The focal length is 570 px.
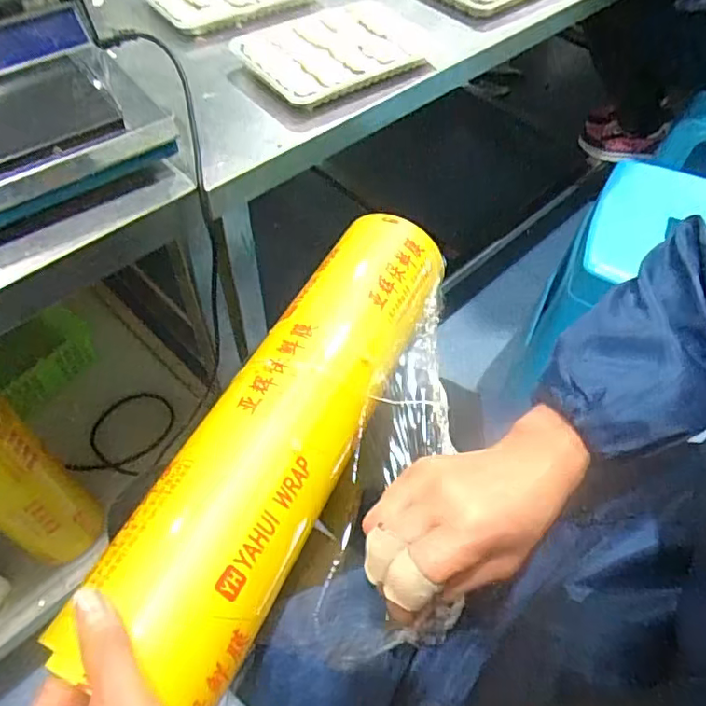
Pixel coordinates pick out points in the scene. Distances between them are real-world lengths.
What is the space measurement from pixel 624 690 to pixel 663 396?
6.30 inches

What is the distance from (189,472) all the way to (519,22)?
31.30 inches

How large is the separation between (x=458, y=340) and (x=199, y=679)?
1093 mm

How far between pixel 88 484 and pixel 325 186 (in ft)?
2.22

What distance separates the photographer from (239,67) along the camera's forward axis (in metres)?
0.73

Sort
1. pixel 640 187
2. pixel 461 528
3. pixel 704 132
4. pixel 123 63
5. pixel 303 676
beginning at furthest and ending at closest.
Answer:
pixel 704 132, pixel 640 187, pixel 123 63, pixel 303 676, pixel 461 528

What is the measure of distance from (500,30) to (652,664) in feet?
2.65

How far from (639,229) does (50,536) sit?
1.19m

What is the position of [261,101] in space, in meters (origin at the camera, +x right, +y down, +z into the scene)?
(-0.113, -0.313, 0.702)

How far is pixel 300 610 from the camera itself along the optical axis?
41.0 centimetres

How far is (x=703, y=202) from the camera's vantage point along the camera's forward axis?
113.7 cm

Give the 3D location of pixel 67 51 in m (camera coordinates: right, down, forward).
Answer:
(-0.307, -0.325, 0.612)

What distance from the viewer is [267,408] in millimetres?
402

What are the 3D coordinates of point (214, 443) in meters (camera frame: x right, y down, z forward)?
(-0.093, 0.060, 0.388)

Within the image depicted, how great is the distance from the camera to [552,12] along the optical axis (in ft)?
2.77

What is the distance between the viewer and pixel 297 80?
667 millimetres

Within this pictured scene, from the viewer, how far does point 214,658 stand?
13.16 inches

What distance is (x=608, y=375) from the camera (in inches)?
13.82

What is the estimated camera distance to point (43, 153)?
0.54m

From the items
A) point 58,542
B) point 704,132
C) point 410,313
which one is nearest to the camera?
point 410,313

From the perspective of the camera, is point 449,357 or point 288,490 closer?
point 288,490

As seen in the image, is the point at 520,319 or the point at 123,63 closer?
the point at 123,63

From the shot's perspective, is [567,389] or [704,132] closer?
[567,389]
